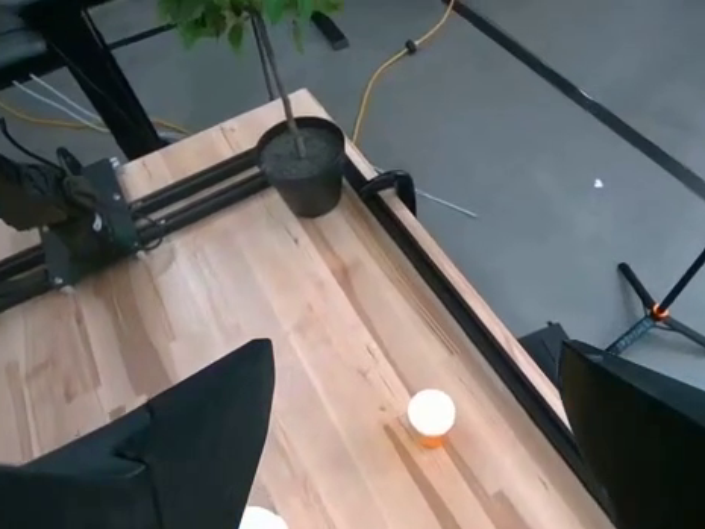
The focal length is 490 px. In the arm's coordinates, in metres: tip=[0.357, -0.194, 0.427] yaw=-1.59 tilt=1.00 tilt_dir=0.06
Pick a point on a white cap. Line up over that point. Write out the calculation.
White cap: pixel (431, 403)
Going straight down, the gripper lands: below the image
Offset right in the image ≈ -0.003 m
Offset up in the image ≈ 0.132 m
Image right, in the arm's axes = (cos(yaw), sin(yaw)) = (cos(-1.59), sin(-1.59)) = (-0.019, -1.000)
Image up, in the arm's axes = (-sin(yaw), cos(yaw)) = (1.000, -0.019)
Move = offset right * image right + offset up * image up = -0.003 * (-0.019, -1.000) + 0.132 * (1.000, -0.019) = (0.132, 0.000) m
New position = tip + move = (0.357, -0.194) + (0.132, 0.000) = (0.489, -0.194) m
Length of the move = sqrt(0.132^2 + 0.000^2) = 0.132 m
Lined up before moving (within 0.02 m)? 0.132 >= 0.02, so no
